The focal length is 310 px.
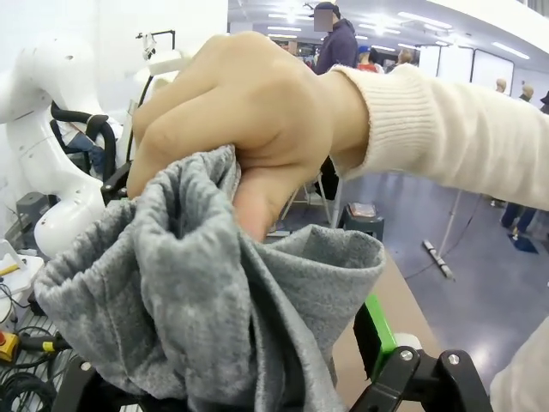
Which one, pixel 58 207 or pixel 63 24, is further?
pixel 63 24

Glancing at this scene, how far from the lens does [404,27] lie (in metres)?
4.81

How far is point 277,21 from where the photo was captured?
5.71 m

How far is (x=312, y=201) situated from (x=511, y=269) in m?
1.96

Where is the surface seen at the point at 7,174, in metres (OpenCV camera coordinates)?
(-2.308, -0.352, 1.961)

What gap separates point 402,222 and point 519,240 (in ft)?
4.45

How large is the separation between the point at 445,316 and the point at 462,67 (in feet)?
14.59

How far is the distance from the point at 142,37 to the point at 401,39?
5243 millimetres

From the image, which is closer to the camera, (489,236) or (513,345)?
(513,345)

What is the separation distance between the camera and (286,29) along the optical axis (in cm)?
576.5

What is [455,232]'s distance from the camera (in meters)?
2.67

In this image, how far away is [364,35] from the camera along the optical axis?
528.3 cm

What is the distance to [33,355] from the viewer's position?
59.4cm

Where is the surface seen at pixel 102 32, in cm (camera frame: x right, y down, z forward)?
(-213.4, -227.6, 297.8)

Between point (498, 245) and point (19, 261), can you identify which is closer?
point (19, 261)

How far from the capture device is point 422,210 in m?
3.07

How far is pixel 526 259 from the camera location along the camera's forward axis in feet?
7.41
